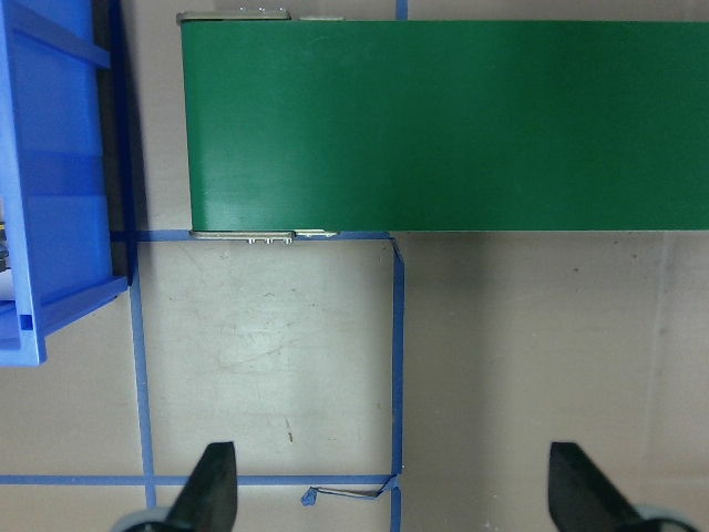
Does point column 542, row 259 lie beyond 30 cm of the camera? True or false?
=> True
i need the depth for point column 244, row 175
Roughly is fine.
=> 38 cm
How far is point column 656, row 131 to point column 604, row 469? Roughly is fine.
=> 32 cm
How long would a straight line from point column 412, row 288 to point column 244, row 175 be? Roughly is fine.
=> 18 cm
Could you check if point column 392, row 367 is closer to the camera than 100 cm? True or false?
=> True
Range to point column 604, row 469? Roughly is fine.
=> 50 cm
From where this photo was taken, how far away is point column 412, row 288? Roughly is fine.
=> 47 cm
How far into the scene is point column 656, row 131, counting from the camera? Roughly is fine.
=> 38 cm
